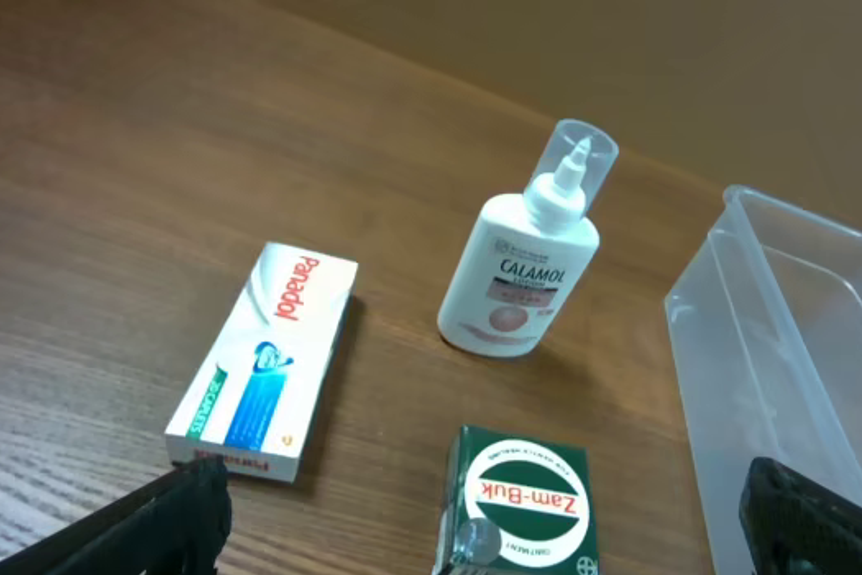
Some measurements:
Say right or left: where are the gripper jaws relative to the small white bottle in the photo? left
Relative to the small white bottle, which way is the white Panadol box at (245, 411) in the photo: right or left? left
Where the white Panadol box at (245, 411) is the reference, is the small dark green Zam-Buk box at (518, 519) right or left of it in the photo? right
In the camera image, is the small dark green Zam-Buk box at (518, 519) up or down from the white Panadol box at (245, 411)? down
